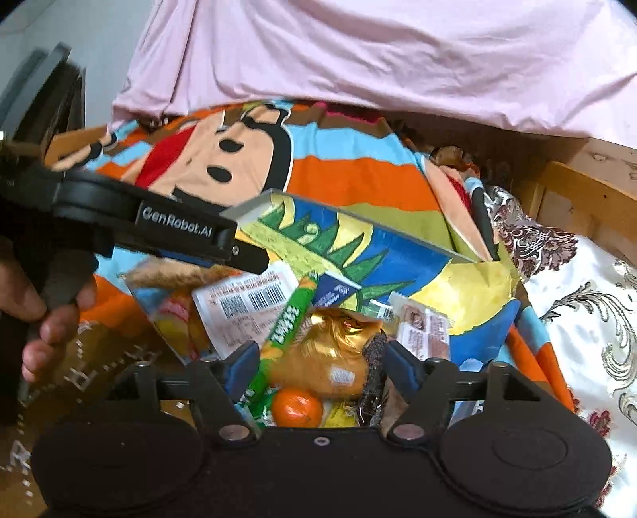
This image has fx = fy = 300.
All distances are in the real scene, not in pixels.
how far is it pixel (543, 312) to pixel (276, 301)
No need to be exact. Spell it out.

ten inches

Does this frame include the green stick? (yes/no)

yes

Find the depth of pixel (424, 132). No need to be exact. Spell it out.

twenty inches

